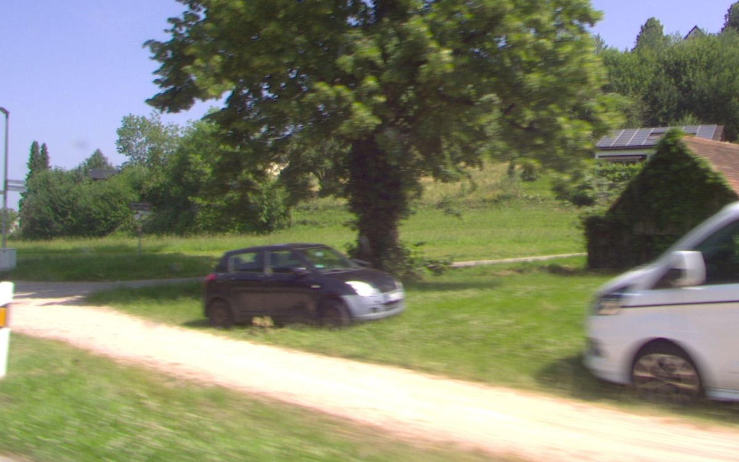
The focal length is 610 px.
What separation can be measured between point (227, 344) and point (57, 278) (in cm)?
1730

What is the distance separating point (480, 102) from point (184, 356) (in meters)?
8.85

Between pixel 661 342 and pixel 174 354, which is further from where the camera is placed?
pixel 174 354

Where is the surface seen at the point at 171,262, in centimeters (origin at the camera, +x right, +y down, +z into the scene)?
(-777, 121, 2553)

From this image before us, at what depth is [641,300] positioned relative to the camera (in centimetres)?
553

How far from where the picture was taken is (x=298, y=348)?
29.5 ft

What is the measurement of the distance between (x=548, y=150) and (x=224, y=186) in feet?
34.0

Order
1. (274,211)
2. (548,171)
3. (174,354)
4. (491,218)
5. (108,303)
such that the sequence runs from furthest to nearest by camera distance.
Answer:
(274,211), (491,218), (108,303), (548,171), (174,354)

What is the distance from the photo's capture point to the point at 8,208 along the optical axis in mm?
25625

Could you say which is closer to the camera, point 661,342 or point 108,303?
point 661,342

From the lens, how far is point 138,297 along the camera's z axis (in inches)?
658

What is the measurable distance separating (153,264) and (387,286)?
17.4 meters

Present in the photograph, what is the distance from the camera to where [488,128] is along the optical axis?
13334mm

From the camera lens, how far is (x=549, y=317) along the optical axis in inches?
367

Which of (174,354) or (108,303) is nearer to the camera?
(174,354)

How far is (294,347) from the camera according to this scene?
29.9 feet

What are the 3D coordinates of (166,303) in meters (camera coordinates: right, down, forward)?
(-4.88, 1.72, 15.68)

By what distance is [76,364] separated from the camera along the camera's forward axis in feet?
24.0

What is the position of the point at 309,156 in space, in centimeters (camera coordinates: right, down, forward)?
(-153, -191, 1651)

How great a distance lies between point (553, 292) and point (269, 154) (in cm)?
801

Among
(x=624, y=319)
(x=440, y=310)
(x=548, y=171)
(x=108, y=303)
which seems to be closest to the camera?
(x=624, y=319)

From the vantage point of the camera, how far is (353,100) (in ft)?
46.1

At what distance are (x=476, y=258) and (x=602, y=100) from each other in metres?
16.7
